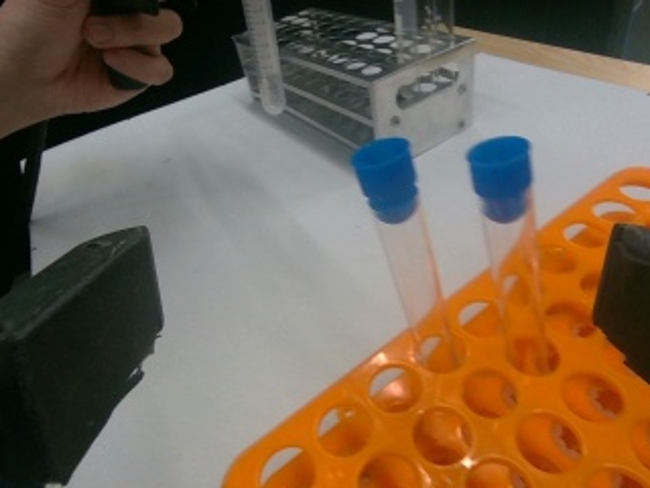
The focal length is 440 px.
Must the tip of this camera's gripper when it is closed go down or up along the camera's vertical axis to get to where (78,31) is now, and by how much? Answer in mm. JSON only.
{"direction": "up", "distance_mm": 138}

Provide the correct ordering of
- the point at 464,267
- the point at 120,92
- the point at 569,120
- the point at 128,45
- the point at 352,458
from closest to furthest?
the point at 352,458 < the point at 464,267 < the point at 128,45 < the point at 120,92 < the point at 569,120

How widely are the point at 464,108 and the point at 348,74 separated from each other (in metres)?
0.108

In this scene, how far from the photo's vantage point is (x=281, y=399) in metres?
0.216

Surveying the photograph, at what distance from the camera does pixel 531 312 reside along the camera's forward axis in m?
0.139

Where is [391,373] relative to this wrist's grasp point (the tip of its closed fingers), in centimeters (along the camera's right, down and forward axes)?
(1.1, 4.2, 5.3)

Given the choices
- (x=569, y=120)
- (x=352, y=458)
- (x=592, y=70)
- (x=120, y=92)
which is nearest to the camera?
(x=352, y=458)

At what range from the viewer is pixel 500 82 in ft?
1.408

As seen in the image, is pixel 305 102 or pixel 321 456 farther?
pixel 305 102

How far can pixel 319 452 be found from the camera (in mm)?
142

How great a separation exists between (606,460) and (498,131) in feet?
0.960

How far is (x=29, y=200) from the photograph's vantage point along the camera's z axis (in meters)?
0.409

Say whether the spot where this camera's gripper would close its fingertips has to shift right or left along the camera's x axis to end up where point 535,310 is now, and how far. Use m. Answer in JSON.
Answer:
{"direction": "right", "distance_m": 0.054}

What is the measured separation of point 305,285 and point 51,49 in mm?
214

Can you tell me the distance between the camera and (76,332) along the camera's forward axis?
2.63 inches

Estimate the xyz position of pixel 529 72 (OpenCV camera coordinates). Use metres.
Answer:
(0.206, -0.173, 0.435)

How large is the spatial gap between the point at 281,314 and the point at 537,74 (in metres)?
0.360

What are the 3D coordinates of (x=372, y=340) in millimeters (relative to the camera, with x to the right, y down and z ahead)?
(25, 51, 231)

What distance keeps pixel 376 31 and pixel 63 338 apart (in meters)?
0.384

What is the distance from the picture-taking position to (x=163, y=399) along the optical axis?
0.755 ft

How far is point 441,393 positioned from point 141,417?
0.157m

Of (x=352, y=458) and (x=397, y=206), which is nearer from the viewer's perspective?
(x=397, y=206)

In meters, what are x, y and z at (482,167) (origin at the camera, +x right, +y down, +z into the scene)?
(0.040, -0.019, 0.111)

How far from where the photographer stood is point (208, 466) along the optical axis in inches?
7.79

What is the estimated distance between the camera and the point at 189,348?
252 millimetres

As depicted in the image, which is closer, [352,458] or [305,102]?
[352,458]

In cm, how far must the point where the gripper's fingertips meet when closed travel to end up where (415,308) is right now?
4.0
